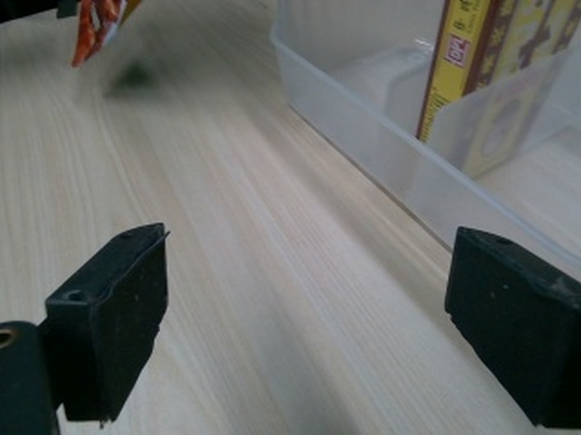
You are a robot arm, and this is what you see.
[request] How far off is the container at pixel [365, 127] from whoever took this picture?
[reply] 19.0 cm.
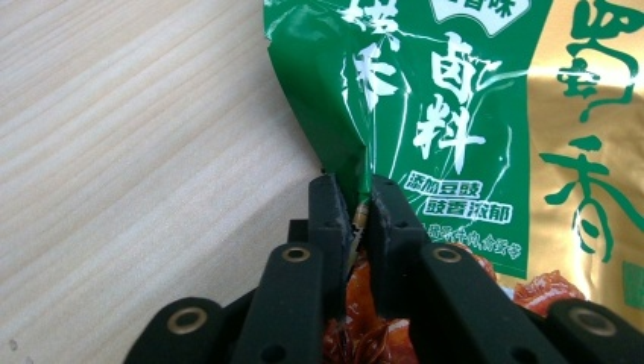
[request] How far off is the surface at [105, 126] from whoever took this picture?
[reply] 12.1 cm.
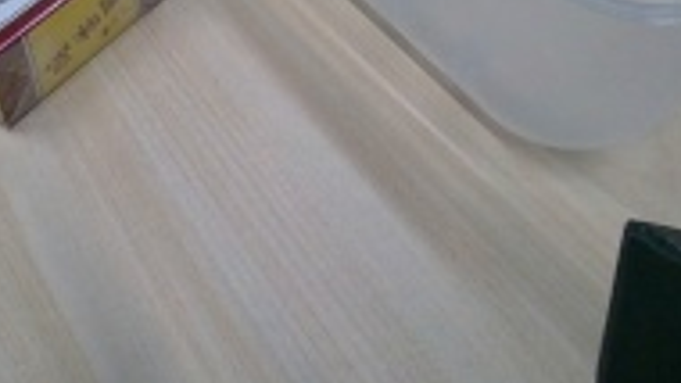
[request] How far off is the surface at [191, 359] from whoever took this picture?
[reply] 14.9 cm.
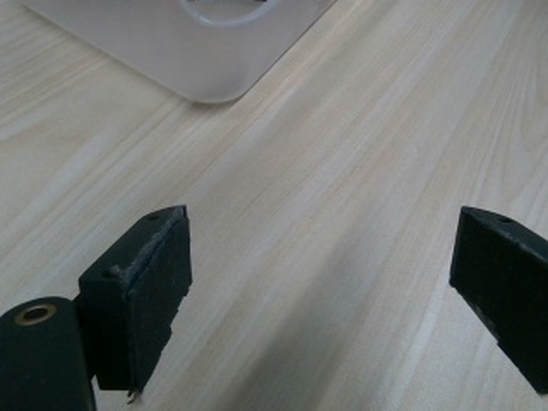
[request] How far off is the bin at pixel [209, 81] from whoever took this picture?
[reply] 16.2 cm.
